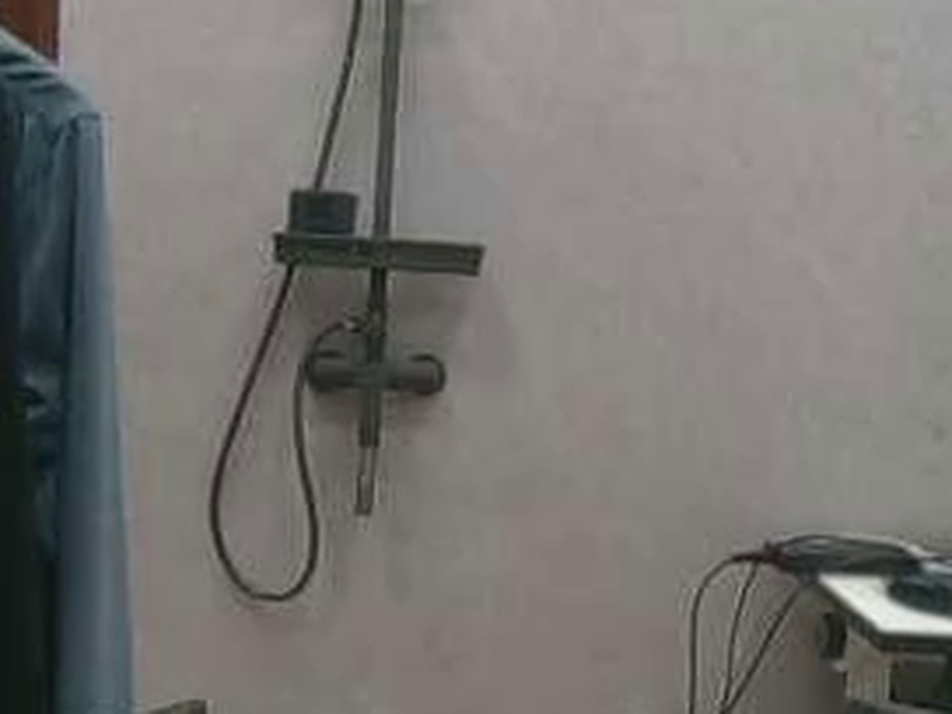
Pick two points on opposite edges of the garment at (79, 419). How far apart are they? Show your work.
Physical span ≈ 40.4 cm
Opposite edges: (2, 32), (132, 684)
Span in the image = √((132 - 2)² + (684 - 32)²) = 665 px
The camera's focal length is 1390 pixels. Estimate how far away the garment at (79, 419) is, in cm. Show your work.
Distance = focal length · physical span / span in the image = 1390 · 40.4 / 665 = 84.4 cm
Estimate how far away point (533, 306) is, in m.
1.935
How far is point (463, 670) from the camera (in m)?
1.984
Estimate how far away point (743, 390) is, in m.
1.952
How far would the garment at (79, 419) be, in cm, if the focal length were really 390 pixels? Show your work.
Distance = focal length · physical span / span in the image = 390 · 40.4 / 665 = 23.7 cm
